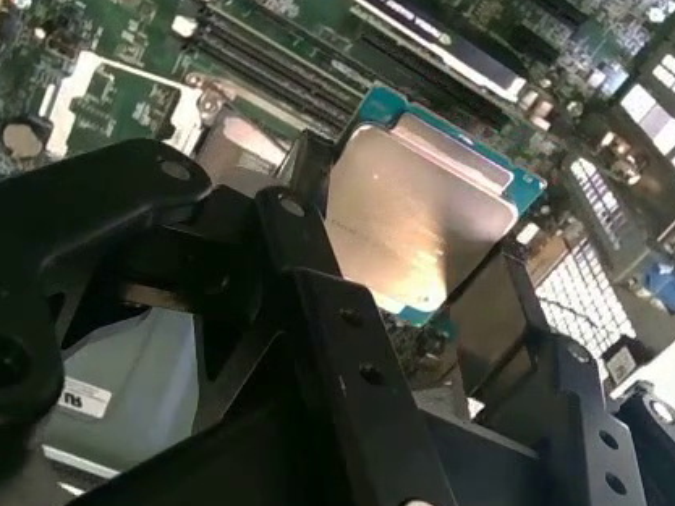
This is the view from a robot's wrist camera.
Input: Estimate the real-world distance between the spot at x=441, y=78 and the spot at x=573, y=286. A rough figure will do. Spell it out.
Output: Thirteen centimetres
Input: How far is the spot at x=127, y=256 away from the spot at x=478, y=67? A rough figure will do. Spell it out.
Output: Nineteen centimetres
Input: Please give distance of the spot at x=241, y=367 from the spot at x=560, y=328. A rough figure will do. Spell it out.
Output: Twenty-five centimetres
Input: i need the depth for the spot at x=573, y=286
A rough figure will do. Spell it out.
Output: Thirty-two centimetres
